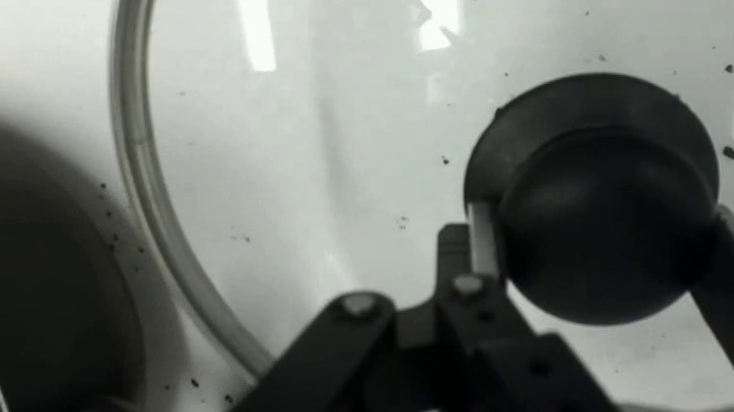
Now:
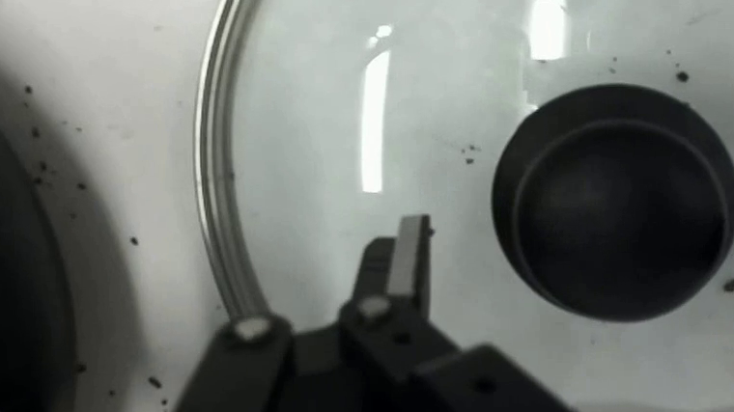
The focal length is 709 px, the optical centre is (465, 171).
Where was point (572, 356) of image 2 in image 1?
hidden
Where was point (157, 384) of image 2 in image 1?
[196, 384]
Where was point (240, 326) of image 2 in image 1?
on the gripper
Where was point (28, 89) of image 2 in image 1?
[102, 184]
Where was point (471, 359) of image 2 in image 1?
on the gripper
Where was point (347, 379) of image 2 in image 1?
on the gripper
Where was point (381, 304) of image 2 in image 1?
on the gripper
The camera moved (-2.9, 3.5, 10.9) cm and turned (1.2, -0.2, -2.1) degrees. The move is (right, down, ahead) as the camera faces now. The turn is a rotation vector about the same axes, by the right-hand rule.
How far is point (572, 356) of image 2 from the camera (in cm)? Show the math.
Same point in image 1: hidden, so can't triangulate
Depth ≈ 22.2 cm
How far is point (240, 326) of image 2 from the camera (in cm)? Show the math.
Same point in image 1: it moves with the camera, so can't triangulate
Depth ≈ 11.0 cm
